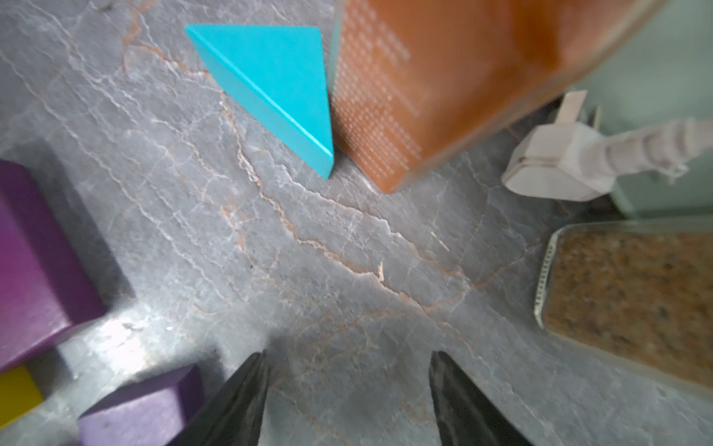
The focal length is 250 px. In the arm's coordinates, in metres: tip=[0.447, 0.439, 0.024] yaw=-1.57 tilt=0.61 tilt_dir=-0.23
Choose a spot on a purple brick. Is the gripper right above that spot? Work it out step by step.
Purple brick: at (139, 415)
Where the gripper would land: (347, 356)
Gap right in the picture: about -0.067 m
Gap up in the picture: about -0.009 m
Picture right, in the arm's axes = (cos(yaw), sin(yaw)) = (cos(-1.57), sin(-1.57)) = (0.001, -1.000)
Picture up, in the arm's axes = (-sin(yaw), cos(yaw)) = (1.000, 0.001)
Move = gap right * picture right + gap up * picture up = -0.067 * (0.001, -1.000) + (-0.009) * (1.000, 0.001) = (-0.009, 0.067) m
Goal = tip + move = (0.447, 0.439) + (-0.009, 0.067) = (0.438, 0.506) m
Distance to move = sqrt((-0.009)^2 + 0.067^2) = 0.068 m
Lined up (within 0.02 m)? 0.068 >= 0.02, so no
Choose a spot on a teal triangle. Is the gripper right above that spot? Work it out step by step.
Teal triangle: at (263, 62)
Where the gripper would land: (347, 356)
Gap right in the picture: about -0.032 m
Gap up in the picture: about 0.093 m
Picture right, in the arm's axes = (cos(yaw), sin(yaw)) = (cos(-1.57), sin(-1.57)) = (0.001, -1.000)
Picture up, in the arm's axes = (-sin(yaw), cos(yaw)) = (1.000, 0.001)
Move = gap right * picture right + gap up * picture up = -0.032 * (0.001, -1.000) + 0.093 * (1.000, 0.001) = (0.093, 0.032) m
Goal = tip + move = (0.447, 0.439) + (0.093, 0.032) = (0.540, 0.471) m
Distance to move = sqrt(0.093^2 + 0.032^2) = 0.098 m
Lined up (within 0.02 m)? 0.098 >= 0.02, so no
